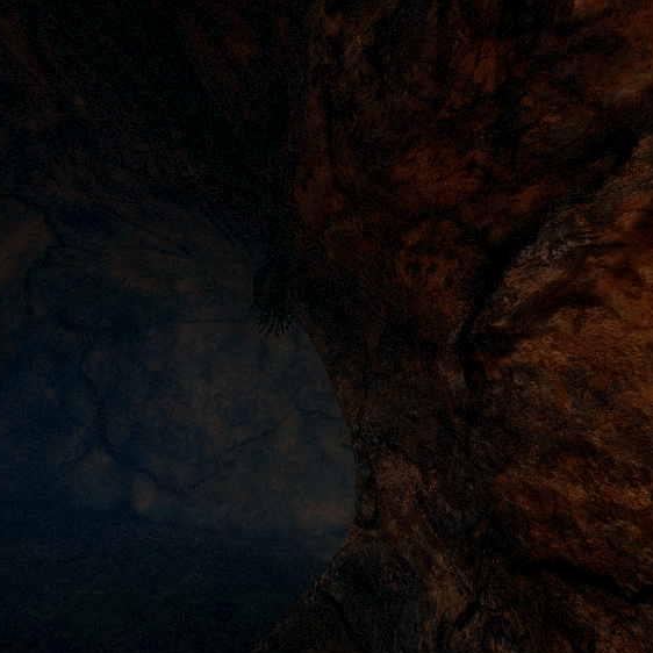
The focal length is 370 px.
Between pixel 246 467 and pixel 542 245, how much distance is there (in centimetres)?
800

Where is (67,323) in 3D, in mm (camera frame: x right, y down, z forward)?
(-4757, -69, 7120)

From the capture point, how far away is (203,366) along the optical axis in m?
8.47

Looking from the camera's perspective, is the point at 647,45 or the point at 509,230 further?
the point at 509,230

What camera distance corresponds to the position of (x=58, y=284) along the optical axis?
6107 millimetres

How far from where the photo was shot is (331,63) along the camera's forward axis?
1.90 m

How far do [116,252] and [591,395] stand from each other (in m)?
6.45

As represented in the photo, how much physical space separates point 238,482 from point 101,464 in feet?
9.03

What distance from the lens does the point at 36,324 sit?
678cm

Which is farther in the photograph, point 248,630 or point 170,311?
point 170,311

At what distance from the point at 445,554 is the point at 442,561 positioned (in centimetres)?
7

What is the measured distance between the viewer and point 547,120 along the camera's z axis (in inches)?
48.1

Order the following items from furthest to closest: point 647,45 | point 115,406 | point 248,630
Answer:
point 115,406 > point 248,630 > point 647,45

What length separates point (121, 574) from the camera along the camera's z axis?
16.3ft

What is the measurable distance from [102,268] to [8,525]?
13.5 feet

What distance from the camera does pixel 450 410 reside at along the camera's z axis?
1675 millimetres

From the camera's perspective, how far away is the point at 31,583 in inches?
178

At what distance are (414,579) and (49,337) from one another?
747cm

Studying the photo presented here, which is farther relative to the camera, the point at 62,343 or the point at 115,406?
the point at 115,406

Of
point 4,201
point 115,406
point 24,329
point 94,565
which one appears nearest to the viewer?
point 4,201

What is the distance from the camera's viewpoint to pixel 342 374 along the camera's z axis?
3774 mm

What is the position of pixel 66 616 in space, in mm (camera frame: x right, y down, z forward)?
(-2620, 2932, 4006)

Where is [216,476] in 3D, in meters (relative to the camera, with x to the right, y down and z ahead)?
(-2.28, 3.15, 8.05)
